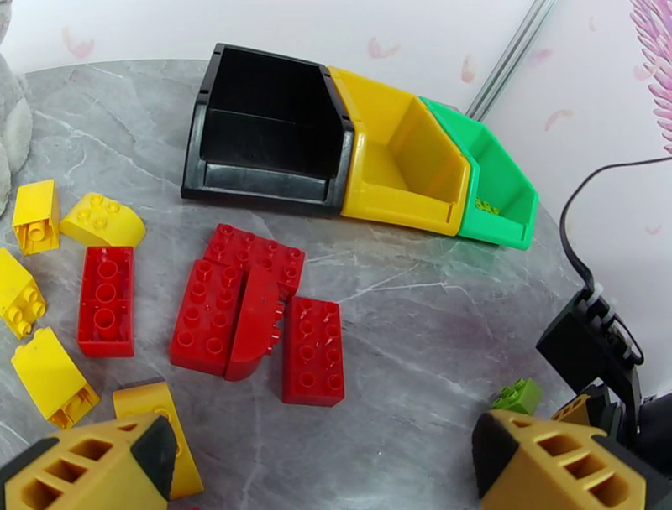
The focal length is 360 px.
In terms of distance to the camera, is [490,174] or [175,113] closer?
[175,113]

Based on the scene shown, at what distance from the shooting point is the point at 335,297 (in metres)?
0.25

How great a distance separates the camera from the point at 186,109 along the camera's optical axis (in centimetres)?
33.4

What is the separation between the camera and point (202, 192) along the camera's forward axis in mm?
228

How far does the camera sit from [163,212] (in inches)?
9.57

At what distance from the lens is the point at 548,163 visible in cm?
58.2

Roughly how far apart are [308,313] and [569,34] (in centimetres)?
75.7

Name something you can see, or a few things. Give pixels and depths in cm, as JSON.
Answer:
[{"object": "containers", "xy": [403, 220], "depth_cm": 29.0}]

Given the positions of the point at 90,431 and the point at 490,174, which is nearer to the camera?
the point at 90,431

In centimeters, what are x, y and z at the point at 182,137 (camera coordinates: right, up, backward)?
(-13.7, 12.0, -30.3)

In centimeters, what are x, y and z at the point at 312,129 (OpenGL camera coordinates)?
(-1.3, 13.0, -32.8)

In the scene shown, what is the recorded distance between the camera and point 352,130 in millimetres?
255

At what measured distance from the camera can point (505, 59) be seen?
1.932 ft

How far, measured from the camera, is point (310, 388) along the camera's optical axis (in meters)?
0.18

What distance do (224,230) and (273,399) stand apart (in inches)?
4.45

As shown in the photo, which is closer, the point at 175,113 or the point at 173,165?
the point at 173,165

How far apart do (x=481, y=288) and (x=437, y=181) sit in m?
0.12

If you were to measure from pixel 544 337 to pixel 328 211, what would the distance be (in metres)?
0.18
